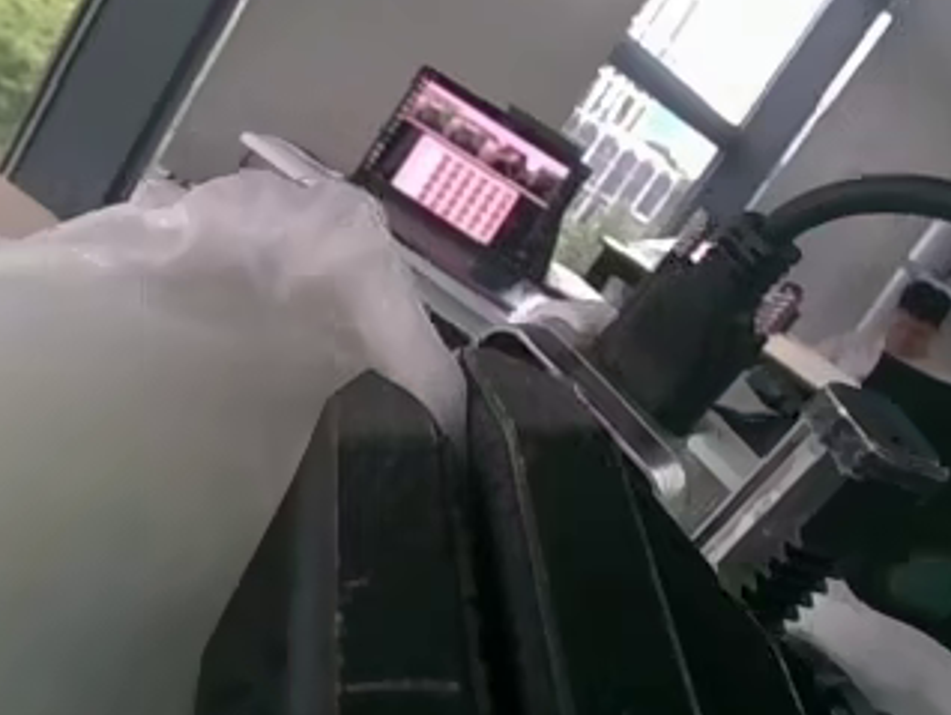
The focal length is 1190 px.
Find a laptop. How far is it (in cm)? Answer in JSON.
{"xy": [465, 204], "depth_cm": 124.2}
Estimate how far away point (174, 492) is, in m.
0.090
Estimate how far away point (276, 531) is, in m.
0.074
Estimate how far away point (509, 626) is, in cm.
6.4
